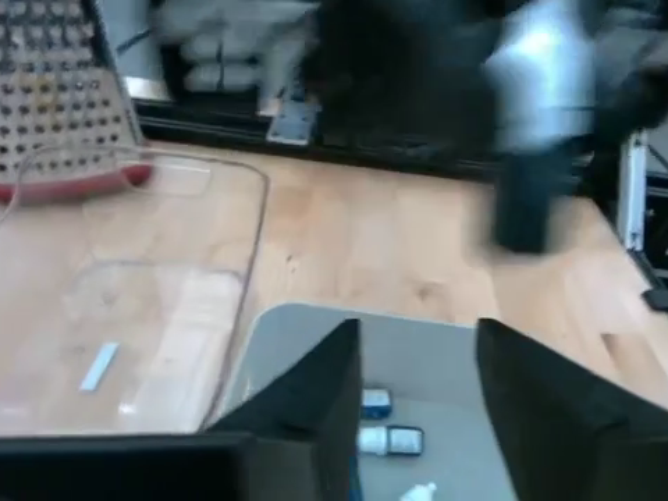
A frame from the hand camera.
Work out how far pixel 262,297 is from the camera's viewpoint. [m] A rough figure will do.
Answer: Roughly 0.40 metres.
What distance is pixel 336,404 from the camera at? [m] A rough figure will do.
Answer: I'd estimate 0.07 metres.
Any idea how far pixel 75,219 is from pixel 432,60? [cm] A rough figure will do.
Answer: My estimate is 44 centimetres.
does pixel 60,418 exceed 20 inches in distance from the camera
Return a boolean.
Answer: False
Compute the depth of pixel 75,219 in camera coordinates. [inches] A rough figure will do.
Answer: That's 18 inches.
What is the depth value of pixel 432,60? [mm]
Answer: Looks like 103 millimetres.
